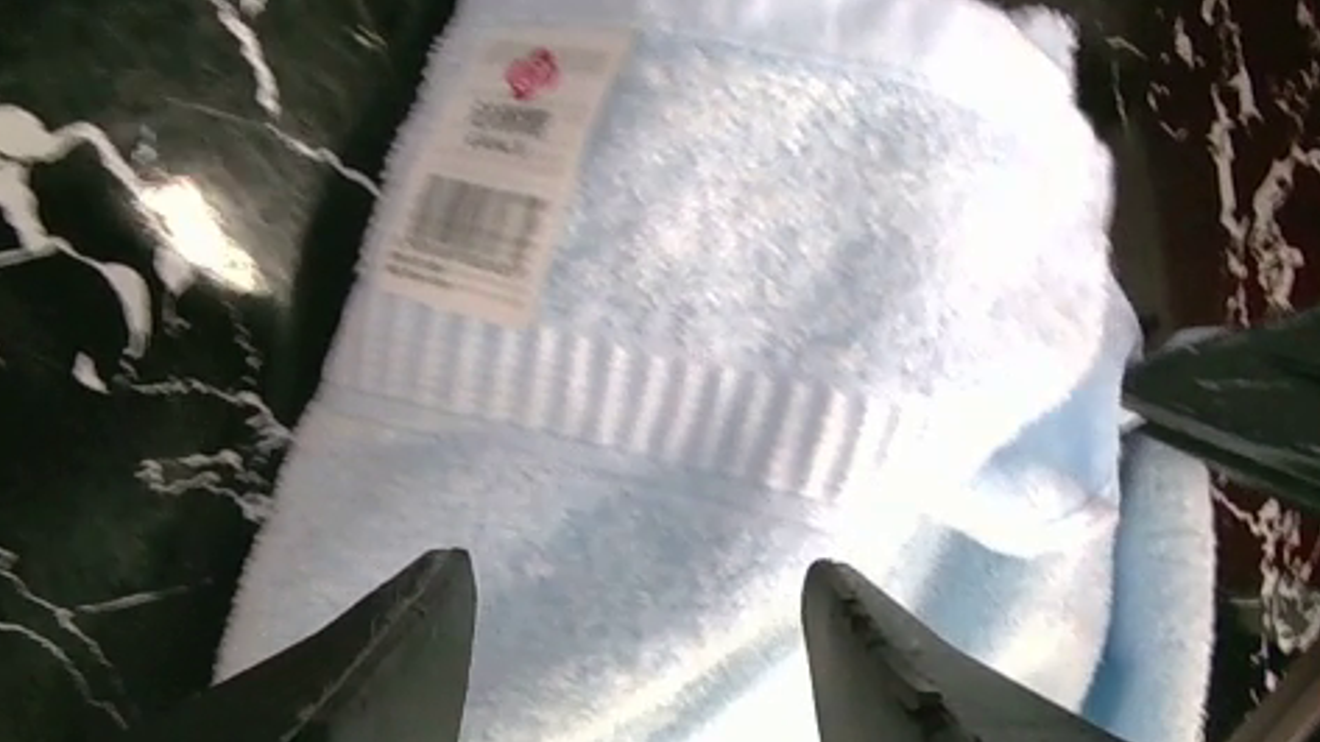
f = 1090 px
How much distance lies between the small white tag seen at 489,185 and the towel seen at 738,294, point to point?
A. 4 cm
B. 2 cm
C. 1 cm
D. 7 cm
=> A
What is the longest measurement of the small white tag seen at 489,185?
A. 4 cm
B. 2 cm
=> A
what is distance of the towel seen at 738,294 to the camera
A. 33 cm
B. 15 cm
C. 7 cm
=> B
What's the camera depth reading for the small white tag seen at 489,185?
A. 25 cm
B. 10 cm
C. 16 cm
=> C
